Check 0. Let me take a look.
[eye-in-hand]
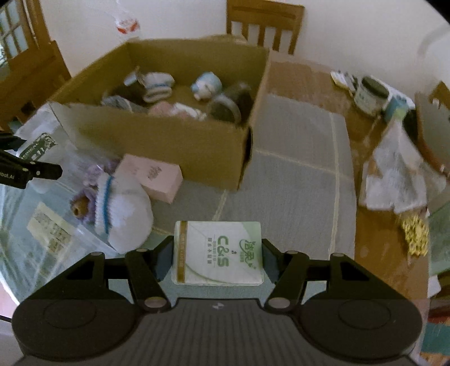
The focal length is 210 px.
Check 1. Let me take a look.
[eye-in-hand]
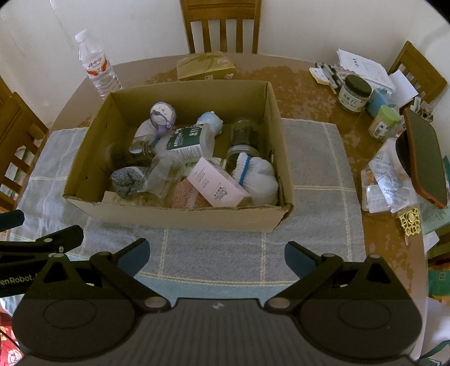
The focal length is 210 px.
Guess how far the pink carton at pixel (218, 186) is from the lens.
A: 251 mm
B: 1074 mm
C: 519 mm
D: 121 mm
A
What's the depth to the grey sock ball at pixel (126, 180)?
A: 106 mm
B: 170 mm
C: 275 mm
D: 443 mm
C
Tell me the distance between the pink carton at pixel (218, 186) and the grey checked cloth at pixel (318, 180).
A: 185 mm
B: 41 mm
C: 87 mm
A
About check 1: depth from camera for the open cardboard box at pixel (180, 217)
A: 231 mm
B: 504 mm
A
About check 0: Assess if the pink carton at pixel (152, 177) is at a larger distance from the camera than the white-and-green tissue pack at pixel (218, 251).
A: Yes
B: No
A
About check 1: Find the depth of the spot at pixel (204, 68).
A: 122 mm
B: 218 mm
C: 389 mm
C
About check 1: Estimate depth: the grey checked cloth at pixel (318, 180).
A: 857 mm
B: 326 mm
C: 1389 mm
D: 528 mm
B
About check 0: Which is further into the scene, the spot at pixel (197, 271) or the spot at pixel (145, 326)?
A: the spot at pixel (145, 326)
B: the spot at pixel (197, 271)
B
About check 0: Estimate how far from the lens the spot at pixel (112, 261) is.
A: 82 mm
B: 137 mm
A
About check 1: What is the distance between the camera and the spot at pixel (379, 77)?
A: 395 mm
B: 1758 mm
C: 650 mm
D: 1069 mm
C
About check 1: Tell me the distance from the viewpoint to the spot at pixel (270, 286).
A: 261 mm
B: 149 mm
A
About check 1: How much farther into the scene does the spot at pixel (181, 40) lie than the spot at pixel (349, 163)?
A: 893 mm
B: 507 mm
B
